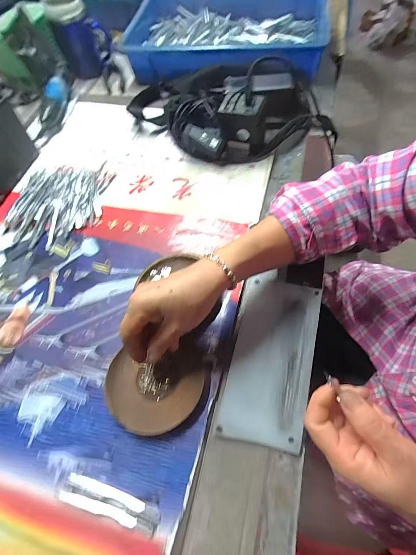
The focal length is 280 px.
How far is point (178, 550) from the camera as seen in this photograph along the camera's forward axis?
0.814ft

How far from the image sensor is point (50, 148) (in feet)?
1.90

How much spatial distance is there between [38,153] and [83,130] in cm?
9.8

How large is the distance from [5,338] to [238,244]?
345mm

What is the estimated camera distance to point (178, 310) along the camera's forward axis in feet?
0.87

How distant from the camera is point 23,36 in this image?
0.59 meters

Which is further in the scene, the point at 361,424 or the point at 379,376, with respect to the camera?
the point at 379,376

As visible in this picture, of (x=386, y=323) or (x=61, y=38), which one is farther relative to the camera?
(x=61, y=38)

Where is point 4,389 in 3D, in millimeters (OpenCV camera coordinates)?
(-256, 143, 352)

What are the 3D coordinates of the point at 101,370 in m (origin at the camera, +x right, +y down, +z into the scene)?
(-0.135, 0.119, 0.350)

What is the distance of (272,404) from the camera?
0.30 meters

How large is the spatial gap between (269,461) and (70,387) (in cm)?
25.2

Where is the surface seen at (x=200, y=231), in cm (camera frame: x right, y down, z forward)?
(-1.1, -7.2, 44.4)

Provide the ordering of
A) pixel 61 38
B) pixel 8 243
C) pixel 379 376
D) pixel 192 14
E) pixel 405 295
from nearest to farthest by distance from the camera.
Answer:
pixel 379 376, pixel 405 295, pixel 8 243, pixel 61 38, pixel 192 14

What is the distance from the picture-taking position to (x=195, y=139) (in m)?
0.49

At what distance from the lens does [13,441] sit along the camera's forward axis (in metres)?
0.32

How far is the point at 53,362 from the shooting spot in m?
0.36

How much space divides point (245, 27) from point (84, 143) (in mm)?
483

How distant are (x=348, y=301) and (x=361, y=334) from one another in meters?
0.05

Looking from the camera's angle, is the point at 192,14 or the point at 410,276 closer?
the point at 410,276

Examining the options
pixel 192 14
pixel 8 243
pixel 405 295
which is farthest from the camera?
pixel 192 14

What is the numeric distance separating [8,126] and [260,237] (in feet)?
1.64

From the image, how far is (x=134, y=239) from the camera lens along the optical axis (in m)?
0.45
